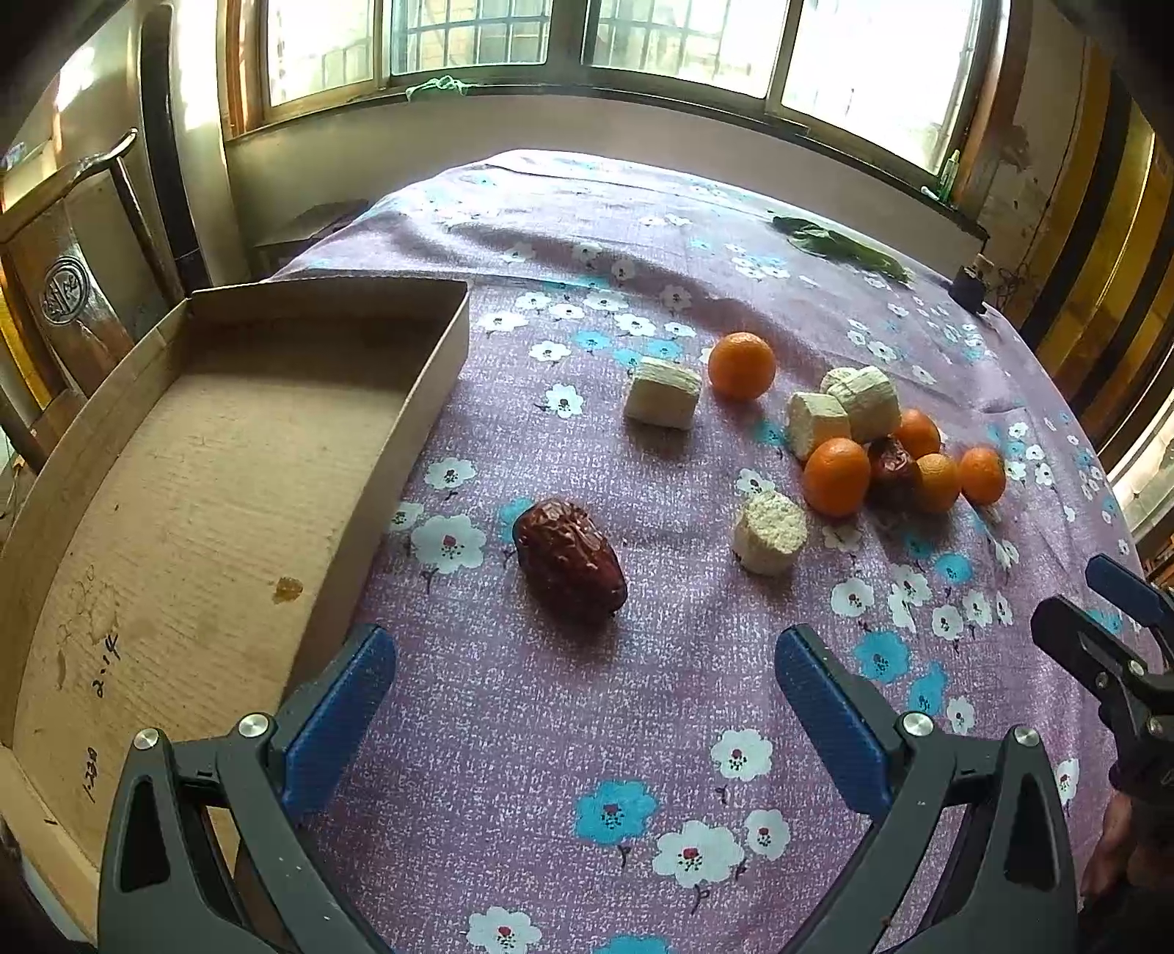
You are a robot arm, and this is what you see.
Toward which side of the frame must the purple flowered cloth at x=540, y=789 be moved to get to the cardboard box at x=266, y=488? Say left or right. left
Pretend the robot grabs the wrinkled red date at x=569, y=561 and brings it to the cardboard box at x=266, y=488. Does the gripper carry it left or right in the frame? left
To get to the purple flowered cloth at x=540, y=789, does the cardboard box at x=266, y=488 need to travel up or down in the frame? down
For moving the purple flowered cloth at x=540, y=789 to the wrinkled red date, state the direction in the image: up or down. up
